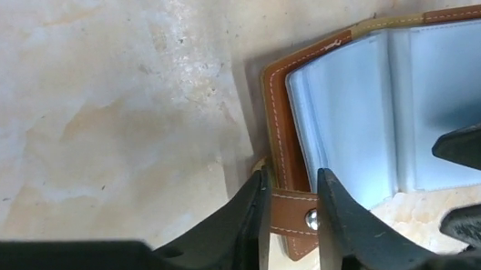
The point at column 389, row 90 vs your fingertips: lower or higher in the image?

higher

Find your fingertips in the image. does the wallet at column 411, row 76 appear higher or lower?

higher

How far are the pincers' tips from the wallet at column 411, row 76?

8.6 centimetres

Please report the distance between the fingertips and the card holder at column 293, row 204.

1.6 centimetres

